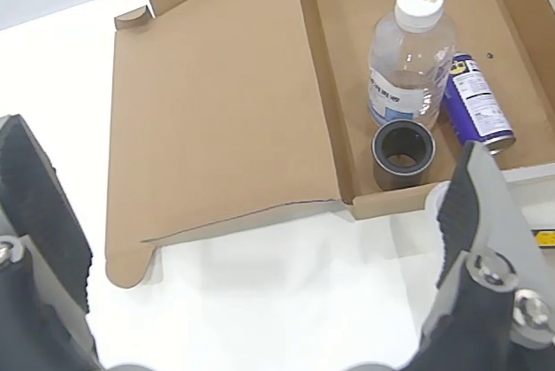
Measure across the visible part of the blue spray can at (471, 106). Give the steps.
True size ≈ 4.4 cm
Edges: (449, 119), (493, 94)
Apparent size = √((493 - 449)² + (119 - 94)²) = 51 px
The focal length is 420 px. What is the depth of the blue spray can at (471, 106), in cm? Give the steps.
Distance from the camera = focal length × true size / apparent size = 420 × 4.4 / 51 = 36.2 cm
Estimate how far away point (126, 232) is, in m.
0.46
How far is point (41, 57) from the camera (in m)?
0.62
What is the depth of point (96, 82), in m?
0.57
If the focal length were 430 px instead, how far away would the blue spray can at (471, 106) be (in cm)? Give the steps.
Distance from the camera = focal length × true size / apparent size = 430 × 4.4 / 51 = 37.1 cm
